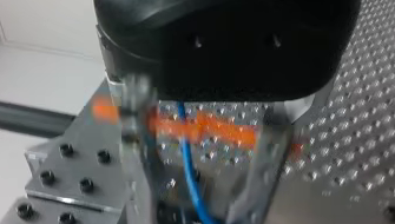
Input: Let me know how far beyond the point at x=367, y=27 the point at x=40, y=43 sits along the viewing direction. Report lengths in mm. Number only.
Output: 1138
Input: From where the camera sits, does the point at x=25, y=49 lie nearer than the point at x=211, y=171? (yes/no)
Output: no
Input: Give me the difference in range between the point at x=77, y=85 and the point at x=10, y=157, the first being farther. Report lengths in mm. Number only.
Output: 313
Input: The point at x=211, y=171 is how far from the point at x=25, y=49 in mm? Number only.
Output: 1660
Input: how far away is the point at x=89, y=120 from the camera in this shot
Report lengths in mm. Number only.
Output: 308
